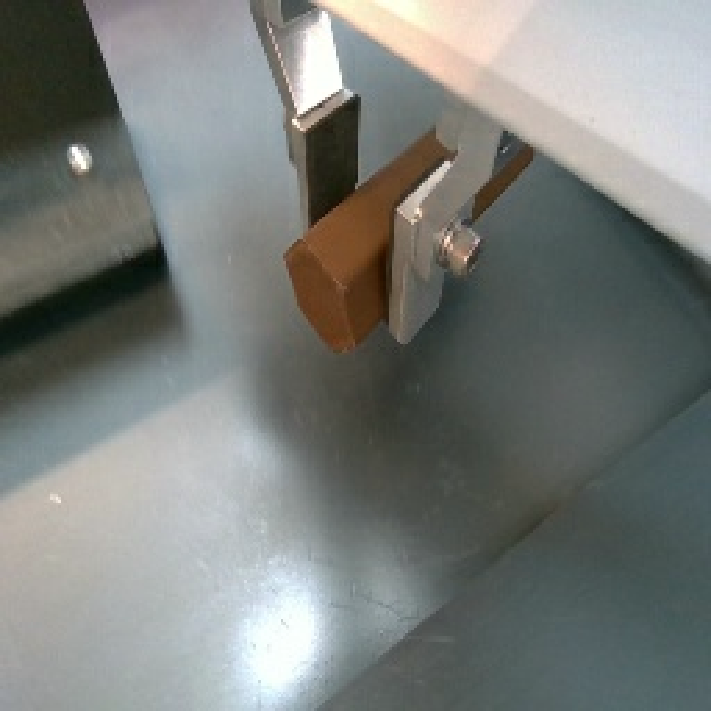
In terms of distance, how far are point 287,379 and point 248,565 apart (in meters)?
0.053

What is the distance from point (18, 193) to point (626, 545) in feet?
0.835

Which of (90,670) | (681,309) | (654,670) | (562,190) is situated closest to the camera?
(654,670)

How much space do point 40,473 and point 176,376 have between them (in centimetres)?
5.1

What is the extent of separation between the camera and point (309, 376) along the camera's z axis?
0.553ft

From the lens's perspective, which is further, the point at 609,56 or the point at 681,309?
the point at 681,309

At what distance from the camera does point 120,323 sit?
0.174 meters

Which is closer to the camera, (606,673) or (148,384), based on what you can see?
(606,673)

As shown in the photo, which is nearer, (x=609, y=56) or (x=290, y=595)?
(x=609, y=56)

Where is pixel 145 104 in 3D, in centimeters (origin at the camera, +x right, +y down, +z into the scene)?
(-10.7, -10.0, 22.9)

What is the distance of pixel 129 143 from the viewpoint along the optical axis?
0.207m

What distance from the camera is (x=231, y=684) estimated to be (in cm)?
12.7

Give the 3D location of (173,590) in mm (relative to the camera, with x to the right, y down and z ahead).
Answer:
(-55, 56, 136)

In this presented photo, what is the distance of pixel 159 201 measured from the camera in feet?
0.662

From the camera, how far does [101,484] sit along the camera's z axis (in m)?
0.148

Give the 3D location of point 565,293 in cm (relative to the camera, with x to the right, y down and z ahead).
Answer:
(9.6, -2.1, 19.0)

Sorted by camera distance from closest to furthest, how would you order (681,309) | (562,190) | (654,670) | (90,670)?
1. (654,670)
2. (90,670)
3. (681,309)
4. (562,190)

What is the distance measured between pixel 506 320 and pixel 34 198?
0.210m

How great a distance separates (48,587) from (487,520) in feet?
0.470

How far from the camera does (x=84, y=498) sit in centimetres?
14.6

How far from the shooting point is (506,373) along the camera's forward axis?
0.172 metres

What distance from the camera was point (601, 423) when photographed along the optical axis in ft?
0.542

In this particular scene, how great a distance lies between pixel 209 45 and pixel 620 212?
0.768ft
